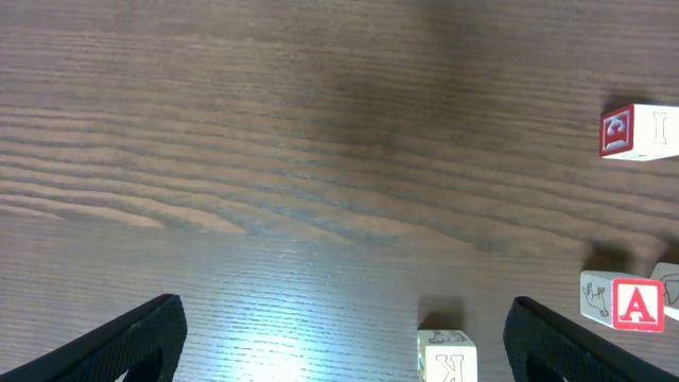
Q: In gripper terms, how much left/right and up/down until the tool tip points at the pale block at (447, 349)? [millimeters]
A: 63 mm right, 101 mm down.
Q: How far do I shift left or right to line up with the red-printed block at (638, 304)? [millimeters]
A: 176 mm right.
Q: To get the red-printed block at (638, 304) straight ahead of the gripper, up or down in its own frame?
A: Down.
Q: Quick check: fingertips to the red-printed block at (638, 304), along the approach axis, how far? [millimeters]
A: 82 mm.
